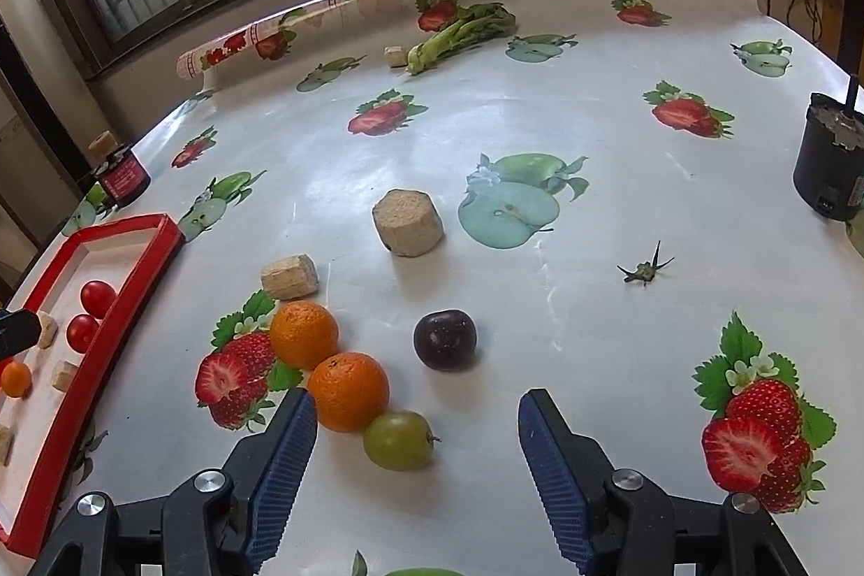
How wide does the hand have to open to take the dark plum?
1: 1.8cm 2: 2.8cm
2
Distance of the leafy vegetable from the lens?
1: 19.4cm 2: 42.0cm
2
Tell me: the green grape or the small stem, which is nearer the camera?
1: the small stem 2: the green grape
2
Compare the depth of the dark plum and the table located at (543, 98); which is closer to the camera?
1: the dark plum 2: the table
1
